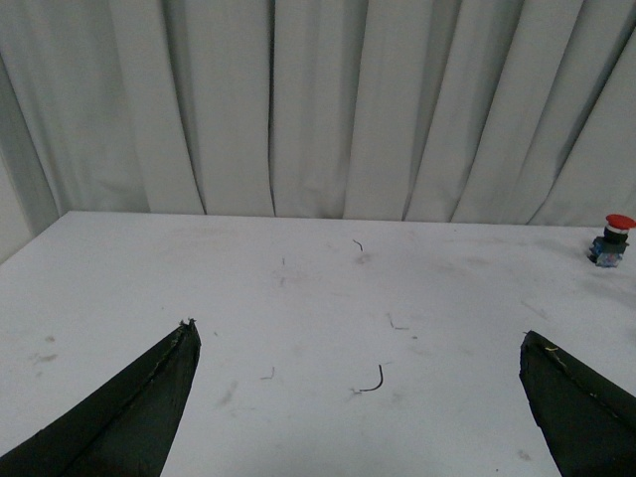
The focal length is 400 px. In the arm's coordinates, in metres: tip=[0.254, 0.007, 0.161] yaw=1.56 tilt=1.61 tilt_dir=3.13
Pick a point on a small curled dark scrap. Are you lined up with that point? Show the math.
Small curled dark scrap: pixel (382, 379)
Spot straight below the gripper: below the picture
Gap right in the picture ≈ 0.066 m
Gap up in the picture ≈ 0.220 m
Picture right, in the arm's axes = (cos(yaw), sin(yaw)) = (cos(1.56), sin(1.56)) = (0.011, 1.000)
Picture up, in the arm's axes = (-sin(yaw), cos(yaw)) = (-1.000, 0.011)
Move = gap right · picture right + gap up · picture up = 0.066 · (0.011, 1.000) + 0.220 · (-1.000, 0.011) = (-0.219, 0.068) m
Goal = tip + move = (0.254, 0.007) + (-0.219, 0.068) = (0.035, 0.075) m
Distance to move = √((-0.219)² + 0.068²) = 0.229 m
Lined up (within 0.02 m)? 0.229 ≥ 0.02, so no
